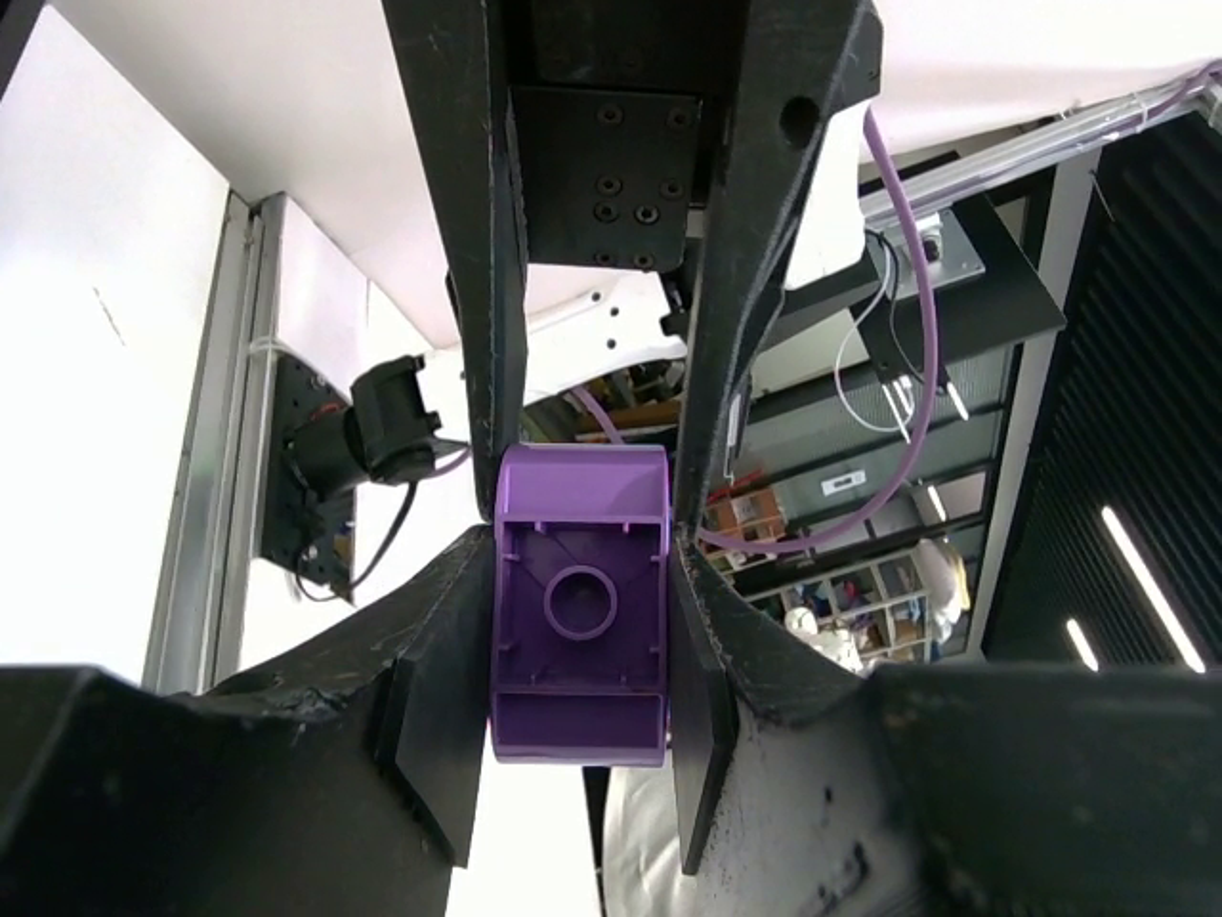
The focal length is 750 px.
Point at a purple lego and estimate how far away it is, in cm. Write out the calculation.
Location: (583, 511)
Endpoints: (577, 762), (583, 446)
Size in pixels = √((583 − 577)² + (762 − 446)²) = 316 px
Actual size ≈ 5.8 cm
Depth = focal length × actual size / size in pixels = 750 × 5.8 / 316 = 13.8 cm
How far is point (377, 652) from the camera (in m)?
0.085
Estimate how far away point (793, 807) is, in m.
0.054
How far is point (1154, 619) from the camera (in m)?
3.936
